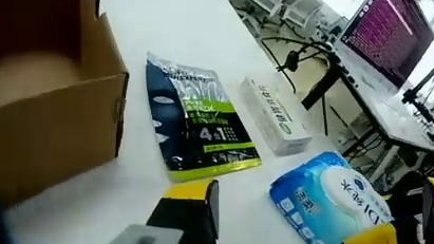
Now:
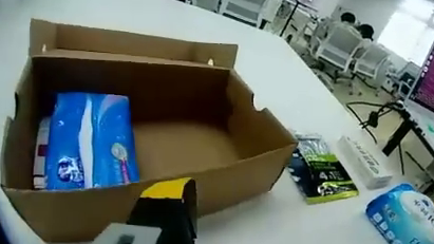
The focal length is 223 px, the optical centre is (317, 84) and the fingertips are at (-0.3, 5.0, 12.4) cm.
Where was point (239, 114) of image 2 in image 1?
[83, 31]
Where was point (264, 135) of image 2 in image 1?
[96, 58]
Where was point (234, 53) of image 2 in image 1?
out of view
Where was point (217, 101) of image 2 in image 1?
[72, 20]
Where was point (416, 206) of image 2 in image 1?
[346, 192]
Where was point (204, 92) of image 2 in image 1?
[56, 4]
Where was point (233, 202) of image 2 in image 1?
[65, 174]
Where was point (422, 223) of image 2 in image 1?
[357, 218]
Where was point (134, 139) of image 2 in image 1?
out of view
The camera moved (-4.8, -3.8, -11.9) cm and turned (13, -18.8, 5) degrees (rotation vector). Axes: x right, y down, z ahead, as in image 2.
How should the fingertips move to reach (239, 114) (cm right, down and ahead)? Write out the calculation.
Same point in image 1: (83, 31)
Lens distortion: too large to triangulate
Depth ≈ 28.6 cm
Right of the camera ≈ -10.6 cm
Down from the camera ≈ 4.0 cm
Offset = (right, down, depth) − fingertips = (-10.6, 4.0, 28.6) − (-0.3, 5.0, 12.4) = (-10.3, -1.0, 16.2) cm
Between the fingers? no
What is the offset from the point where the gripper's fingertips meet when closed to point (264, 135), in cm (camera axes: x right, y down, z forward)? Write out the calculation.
Same point in image 1: (96, 58)
Lens distortion: too large to triangulate
Depth ≈ 25.9 cm
Right of the camera ≈ -6.4 cm
Down from the camera ≈ 6.1 cm
Offset = (right, down, depth) − fingertips = (-6.4, 6.1, 25.9) − (-0.3, 5.0, 12.4) = (-6.1, 1.1, 13.5) cm
Between the fingers? no
